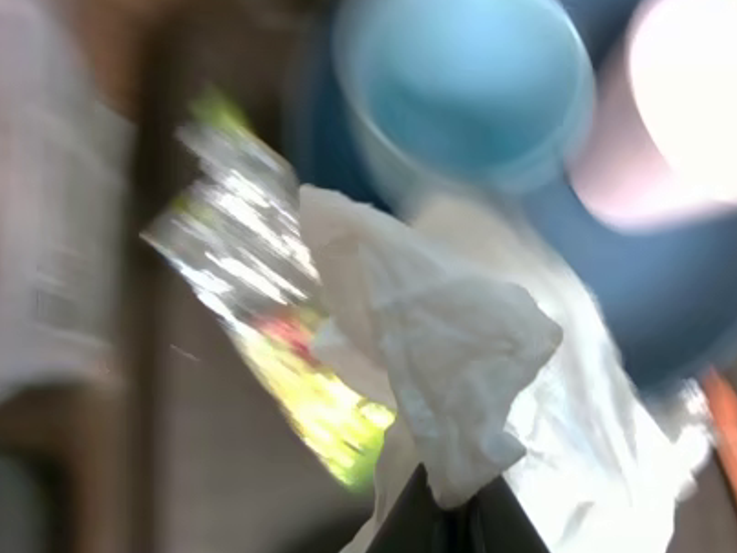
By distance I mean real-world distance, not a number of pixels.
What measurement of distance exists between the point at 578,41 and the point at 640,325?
0.406 ft

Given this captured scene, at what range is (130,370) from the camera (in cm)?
24.0

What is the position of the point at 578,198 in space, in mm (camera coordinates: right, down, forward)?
(95, -35, 259)

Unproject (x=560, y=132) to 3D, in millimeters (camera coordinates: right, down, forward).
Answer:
(59, -44, 176)

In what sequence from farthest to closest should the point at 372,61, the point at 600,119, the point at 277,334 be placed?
the point at 277,334
the point at 600,119
the point at 372,61

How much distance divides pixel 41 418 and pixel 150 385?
0.039 metres

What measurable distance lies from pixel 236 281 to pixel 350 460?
82mm

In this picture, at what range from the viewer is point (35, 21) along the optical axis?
0.863 feet

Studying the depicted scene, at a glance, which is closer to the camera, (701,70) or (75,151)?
(701,70)

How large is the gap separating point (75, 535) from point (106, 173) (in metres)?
0.136

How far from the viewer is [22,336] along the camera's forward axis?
0.789 feet

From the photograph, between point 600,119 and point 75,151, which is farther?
point 75,151

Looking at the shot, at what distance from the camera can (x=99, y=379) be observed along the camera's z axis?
0.239 m

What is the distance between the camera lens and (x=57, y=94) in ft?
0.841

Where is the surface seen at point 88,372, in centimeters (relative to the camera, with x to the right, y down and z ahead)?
(-10.4, 3.6, 23.9)

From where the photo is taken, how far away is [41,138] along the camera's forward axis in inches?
9.99

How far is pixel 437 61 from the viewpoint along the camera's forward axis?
7.18 inches

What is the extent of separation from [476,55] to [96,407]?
0.614 feet

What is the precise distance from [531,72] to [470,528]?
15.4 cm

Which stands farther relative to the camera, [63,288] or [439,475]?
[63,288]

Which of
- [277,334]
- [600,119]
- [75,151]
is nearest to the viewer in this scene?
[600,119]

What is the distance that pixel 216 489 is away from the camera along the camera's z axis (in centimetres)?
23.5

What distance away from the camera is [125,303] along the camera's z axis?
0.244m
